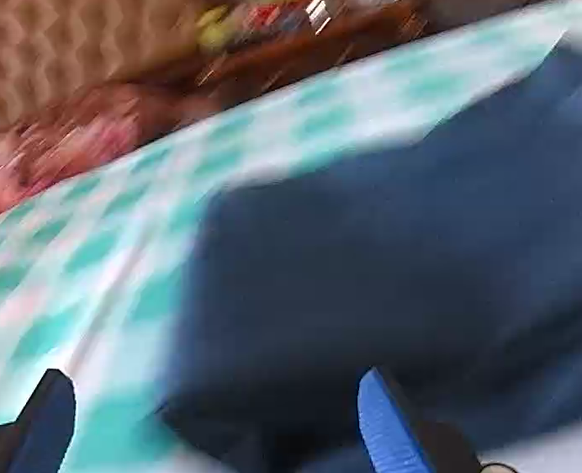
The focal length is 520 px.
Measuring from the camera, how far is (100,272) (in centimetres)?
40.0

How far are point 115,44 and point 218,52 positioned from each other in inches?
16.27

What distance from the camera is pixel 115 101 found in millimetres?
1278

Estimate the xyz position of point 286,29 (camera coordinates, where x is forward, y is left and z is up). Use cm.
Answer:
(129.1, 0.1, 54.2)

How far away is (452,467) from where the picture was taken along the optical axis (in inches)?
3.12

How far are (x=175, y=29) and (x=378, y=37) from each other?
65.2cm

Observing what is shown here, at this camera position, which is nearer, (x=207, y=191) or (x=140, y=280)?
(x=140, y=280)

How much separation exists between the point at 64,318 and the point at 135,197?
8.32 inches

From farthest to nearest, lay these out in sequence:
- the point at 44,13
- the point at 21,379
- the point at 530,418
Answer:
1. the point at 44,13
2. the point at 21,379
3. the point at 530,418

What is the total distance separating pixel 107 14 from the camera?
144.0cm

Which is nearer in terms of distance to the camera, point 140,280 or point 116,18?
point 140,280

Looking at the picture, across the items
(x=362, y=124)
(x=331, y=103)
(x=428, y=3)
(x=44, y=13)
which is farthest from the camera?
(x=44, y=13)

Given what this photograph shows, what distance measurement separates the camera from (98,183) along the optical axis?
65.7cm

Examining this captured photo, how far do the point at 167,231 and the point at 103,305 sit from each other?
89 mm

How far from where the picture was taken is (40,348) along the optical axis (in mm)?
333

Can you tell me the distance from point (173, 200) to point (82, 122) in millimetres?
850

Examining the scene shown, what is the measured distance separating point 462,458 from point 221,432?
103 millimetres

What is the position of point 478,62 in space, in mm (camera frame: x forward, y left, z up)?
(480, -193, 173)

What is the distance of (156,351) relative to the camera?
0.279 meters

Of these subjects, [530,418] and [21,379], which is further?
[21,379]

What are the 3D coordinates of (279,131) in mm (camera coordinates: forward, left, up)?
(522, 10, 107)

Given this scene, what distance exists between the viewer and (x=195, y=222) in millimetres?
408

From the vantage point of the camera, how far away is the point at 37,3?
1401 millimetres
